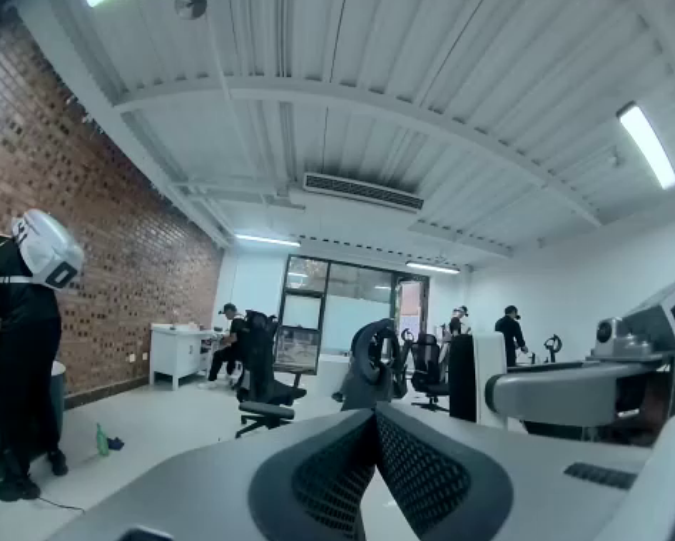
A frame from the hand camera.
How much distance separates the camera from the spot at (337,300)? -> Depth: 3.94 metres.
Where along the depth axis is the spot at (304,200), counting from the camera? -> Roughly 2.48 metres from the viewpoint.
Tell me how much more distant the spot at (390,291) is than the spot at (495,200). -> Roughly 1.75 metres.
Where along the depth axis is the spot at (259,142), counting from the camera? -> Roughly 2.06 metres from the viewpoint.
